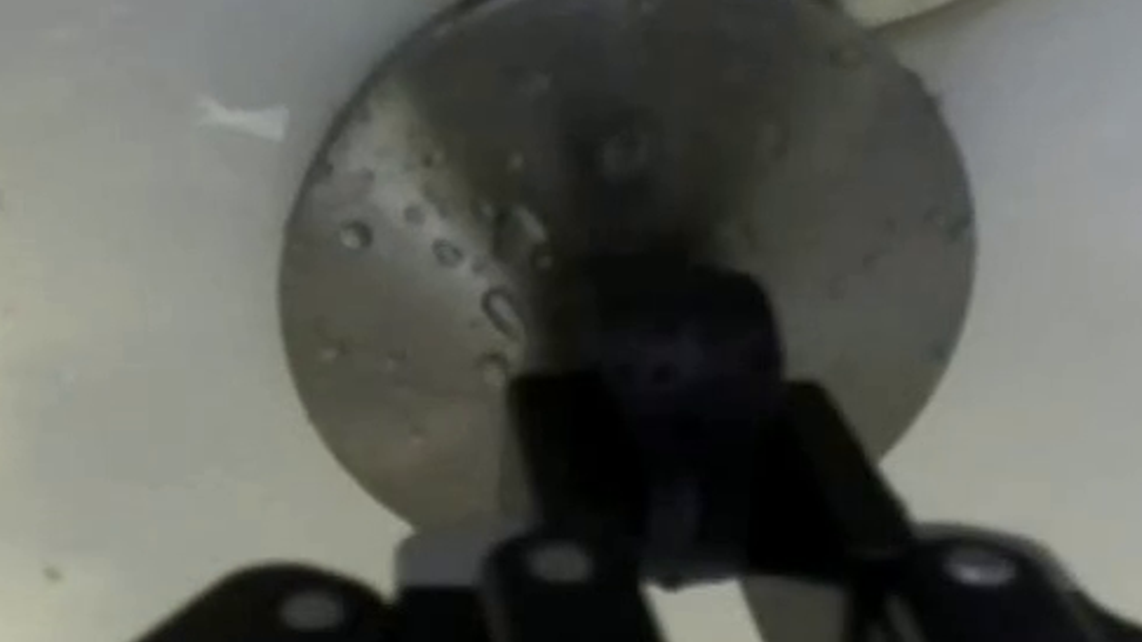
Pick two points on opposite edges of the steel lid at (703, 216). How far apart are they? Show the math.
Actual span: about 7.5 cm
Endpoints: (279, 297), (965, 167)
Span in the image = sqrt((965 - 279)^2 + (297 - 167)^2) = 698 px
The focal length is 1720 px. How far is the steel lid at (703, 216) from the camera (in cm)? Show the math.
Distance from the camera = focal length * actual span / span in the image = 1720 * 7.5 / 698 = 18.5 cm
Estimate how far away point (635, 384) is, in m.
0.162
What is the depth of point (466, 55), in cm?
17.4
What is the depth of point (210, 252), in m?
0.196
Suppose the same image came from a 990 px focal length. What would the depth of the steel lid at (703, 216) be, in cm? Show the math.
Distance from the camera = focal length * actual span / span in the image = 990 * 7.5 / 698 = 10.6 cm
